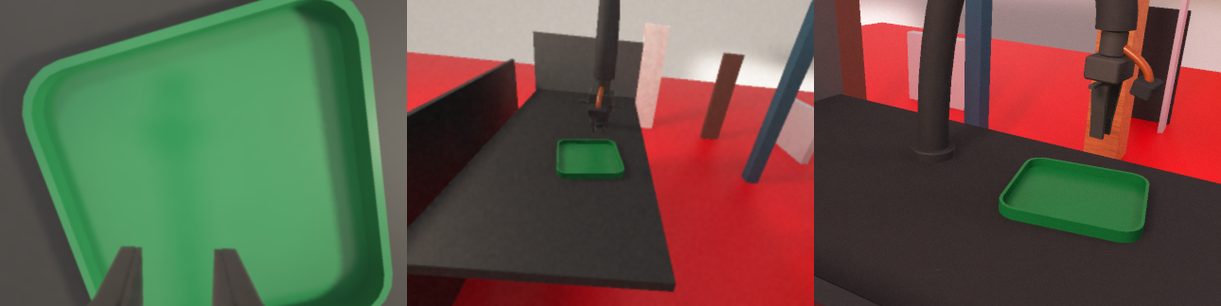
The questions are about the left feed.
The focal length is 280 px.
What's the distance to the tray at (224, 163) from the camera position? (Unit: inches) 8.1 in.
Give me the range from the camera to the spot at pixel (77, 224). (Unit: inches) 7.8 in.
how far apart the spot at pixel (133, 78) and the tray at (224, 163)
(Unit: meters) 0.088 m.
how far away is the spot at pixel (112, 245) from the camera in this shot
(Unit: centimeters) 21.2 cm.
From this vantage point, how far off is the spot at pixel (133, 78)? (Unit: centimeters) 18.7 cm.
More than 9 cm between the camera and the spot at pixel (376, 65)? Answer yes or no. Yes.
